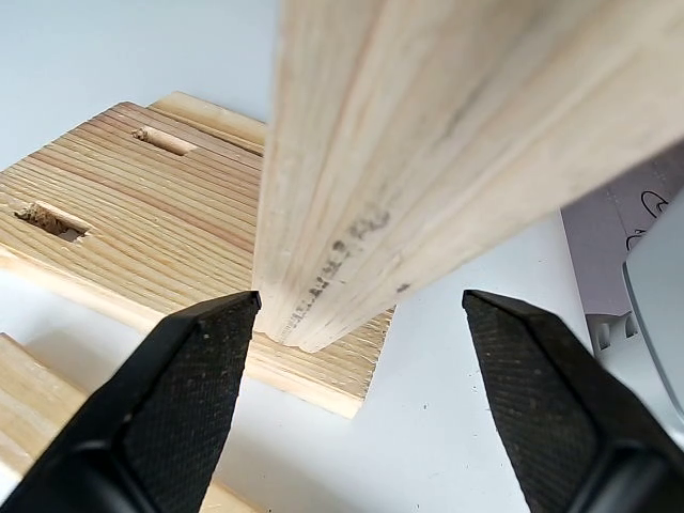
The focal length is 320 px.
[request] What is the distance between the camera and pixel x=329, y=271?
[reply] 0.088 metres.
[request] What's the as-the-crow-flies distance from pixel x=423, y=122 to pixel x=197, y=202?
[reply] 0.187 metres.
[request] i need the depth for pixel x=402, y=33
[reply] 0.041 metres.
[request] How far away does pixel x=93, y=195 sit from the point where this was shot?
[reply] 0.186 metres.
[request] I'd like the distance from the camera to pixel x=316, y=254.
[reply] 0.085 metres.
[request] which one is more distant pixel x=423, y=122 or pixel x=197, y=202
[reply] Pixel x=197, y=202.
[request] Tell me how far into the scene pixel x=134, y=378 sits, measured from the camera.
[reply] 0.056 metres.
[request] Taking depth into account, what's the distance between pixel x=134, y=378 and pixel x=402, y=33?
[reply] 0.066 metres.
